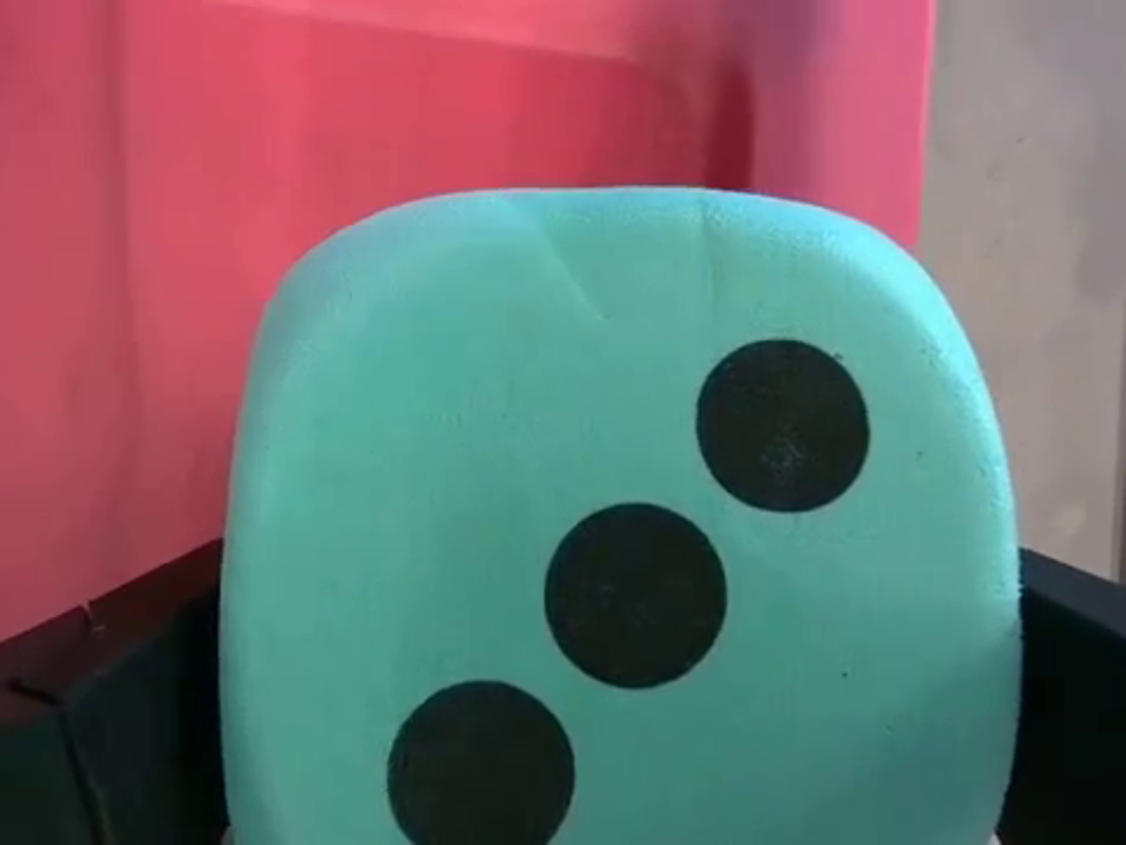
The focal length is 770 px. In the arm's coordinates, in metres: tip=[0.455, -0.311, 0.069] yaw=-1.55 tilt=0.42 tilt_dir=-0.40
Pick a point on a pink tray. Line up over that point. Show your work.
Pink tray: at (78, 163)
Where the gripper would land: (608, 552)
Offset right in the image ~ -0.095 m
Offset up in the image ~ 0.072 m
Image right, in the arm's axes = (cos(yaw), sin(yaw)) = (cos(-1.55), sin(-1.55)) = (0.021, -1.000)
Image up, in the arm's axes = (-sin(yaw), cos(yaw)) = (1.000, 0.021)
Move = offset right * image right + offset up * image up = -0.095 * (0.021, -1.000) + 0.072 * (1.000, 0.021) = (0.070, 0.097) m
Goal = tip + move = (0.455, -0.311) + (0.070, 0.097) = (0.525, -0.214) m
Length of the move = sqrt(0.070**2 + 0.097**2) = 0.120 m
Lined up before the move (within 0.02 m)? 0.120 >= 0.02, so no
